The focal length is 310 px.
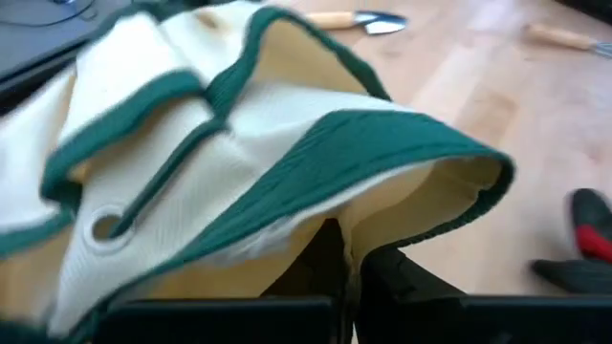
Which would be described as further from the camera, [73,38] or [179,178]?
[73,38]

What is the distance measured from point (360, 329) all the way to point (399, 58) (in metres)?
0.344

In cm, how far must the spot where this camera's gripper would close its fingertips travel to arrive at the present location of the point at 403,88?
26.7

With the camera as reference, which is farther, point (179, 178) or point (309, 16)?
point (309, 16)

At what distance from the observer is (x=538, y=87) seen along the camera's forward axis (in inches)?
14.49

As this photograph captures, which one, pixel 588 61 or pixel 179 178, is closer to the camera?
pixel 179 178

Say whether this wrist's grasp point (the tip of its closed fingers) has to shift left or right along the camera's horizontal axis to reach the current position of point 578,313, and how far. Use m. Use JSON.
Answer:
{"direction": "right", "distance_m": 0.020}

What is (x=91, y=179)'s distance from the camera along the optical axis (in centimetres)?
11.0

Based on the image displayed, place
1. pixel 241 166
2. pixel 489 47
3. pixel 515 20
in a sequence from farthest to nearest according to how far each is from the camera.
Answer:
pixel 515 20, pixel 489 47, pixel 241 166

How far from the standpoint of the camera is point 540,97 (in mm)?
358

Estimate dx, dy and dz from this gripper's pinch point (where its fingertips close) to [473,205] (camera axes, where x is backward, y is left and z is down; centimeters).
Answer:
(1.5, -4.1, -1.0)

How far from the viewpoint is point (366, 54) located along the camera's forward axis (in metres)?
0.356

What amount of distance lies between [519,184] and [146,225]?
1.016 feet

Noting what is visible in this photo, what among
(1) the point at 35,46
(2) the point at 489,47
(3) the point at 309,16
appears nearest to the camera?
(1) the point at 35,46

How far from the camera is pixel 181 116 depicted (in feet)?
0.362

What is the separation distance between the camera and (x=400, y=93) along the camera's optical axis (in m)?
0.328

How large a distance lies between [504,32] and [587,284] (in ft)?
1.200

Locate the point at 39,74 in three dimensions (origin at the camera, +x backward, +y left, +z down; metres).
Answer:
(-0.264, 0.231, -0.087)

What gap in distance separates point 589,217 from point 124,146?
0.956 feet

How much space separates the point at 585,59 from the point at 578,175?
8.72 inches

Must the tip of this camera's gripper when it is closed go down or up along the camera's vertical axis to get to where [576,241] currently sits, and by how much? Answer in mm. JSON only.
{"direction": "down", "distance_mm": 29}

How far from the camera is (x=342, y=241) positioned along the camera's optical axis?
8.5 cm

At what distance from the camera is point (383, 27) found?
38.6 centimetres

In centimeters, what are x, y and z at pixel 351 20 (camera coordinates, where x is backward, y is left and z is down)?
(-37.4, -5.2, -18.8)

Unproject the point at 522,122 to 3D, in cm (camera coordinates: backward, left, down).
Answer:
(-33.1, -23.1, -5.6)

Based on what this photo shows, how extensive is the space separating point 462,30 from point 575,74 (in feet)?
0.498

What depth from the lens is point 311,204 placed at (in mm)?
79
